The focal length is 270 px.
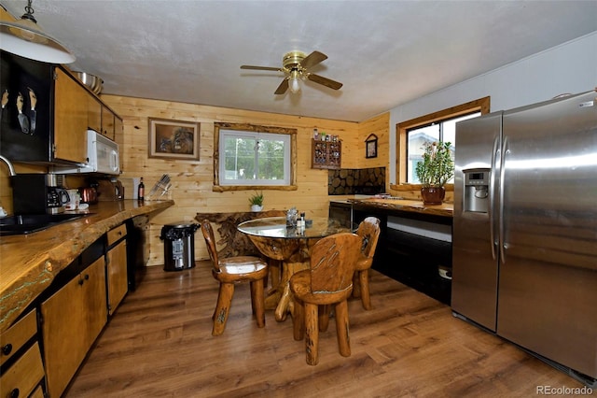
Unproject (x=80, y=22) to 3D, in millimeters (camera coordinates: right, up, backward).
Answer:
(-1695, 1368, -2068)

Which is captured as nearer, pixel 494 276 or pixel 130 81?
pixel 494 276

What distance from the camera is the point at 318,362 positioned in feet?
6.04

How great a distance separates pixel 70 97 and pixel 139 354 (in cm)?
213

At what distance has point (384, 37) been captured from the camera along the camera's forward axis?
7.41 ft

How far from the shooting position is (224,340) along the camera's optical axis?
2.09 meters

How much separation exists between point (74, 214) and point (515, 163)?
3.38 metres

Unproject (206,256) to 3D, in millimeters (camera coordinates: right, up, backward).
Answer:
(-1481, -925, -4285)

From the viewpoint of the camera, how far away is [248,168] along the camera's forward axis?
14.8ft

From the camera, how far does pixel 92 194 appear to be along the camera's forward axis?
313cm

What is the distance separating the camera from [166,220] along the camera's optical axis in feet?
13.3

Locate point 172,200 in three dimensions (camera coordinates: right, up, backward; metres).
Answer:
(-1.85, -0.02, -3.89)

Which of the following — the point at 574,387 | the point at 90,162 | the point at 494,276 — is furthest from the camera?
the point at 90,162

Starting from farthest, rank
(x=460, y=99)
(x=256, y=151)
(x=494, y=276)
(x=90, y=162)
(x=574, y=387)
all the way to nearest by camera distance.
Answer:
1. (x=256, y=151)
2. (x=460, y=99)
3. (x=90, y=162)
4. (x=494, y=276)
5. (x=574, y=387)

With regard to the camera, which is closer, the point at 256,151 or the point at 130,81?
the point at 130,81

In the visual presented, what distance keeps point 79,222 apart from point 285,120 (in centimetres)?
354

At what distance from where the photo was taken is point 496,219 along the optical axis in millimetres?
2090

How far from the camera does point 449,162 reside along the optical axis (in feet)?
10.3

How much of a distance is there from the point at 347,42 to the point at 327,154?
266cm

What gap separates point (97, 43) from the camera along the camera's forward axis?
236 cm

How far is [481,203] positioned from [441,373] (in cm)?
137

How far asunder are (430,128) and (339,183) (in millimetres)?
1867

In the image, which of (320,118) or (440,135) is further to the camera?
(320,118)
